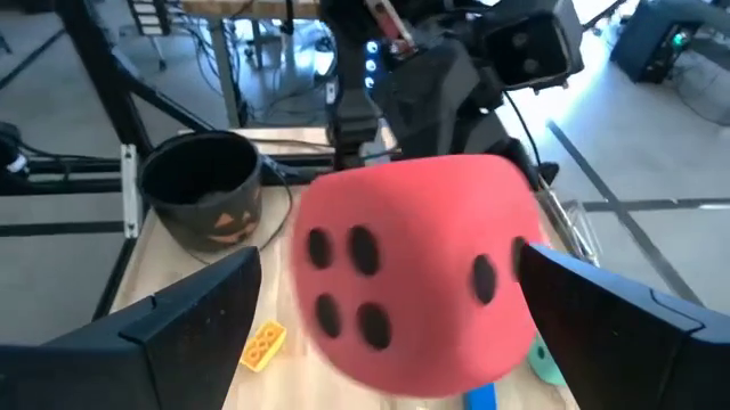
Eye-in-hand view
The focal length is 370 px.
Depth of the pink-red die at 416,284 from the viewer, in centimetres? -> 11.8 centimetres
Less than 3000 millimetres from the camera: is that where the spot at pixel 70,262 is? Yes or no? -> Yes
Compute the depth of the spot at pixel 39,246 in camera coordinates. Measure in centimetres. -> 150.6 centimetres
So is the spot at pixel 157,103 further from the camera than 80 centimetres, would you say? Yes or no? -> No
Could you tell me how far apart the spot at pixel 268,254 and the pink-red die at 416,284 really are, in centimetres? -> 51.6 centimetres
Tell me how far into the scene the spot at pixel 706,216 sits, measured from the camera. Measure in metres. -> 1.973 metres
